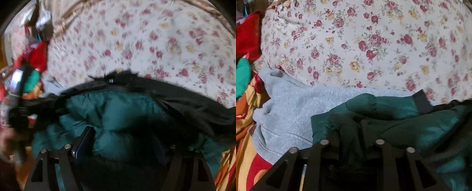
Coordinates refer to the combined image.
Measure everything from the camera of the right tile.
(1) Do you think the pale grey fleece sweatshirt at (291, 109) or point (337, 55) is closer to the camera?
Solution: the pale grey fleece sweatshirt at (291, 109)
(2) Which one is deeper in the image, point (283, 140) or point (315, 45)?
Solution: point (315, 45)
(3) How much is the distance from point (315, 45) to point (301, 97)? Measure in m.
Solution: 0.154 m
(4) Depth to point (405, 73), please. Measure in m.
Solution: 0.215 m
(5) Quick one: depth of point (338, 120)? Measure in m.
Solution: 0.123 m
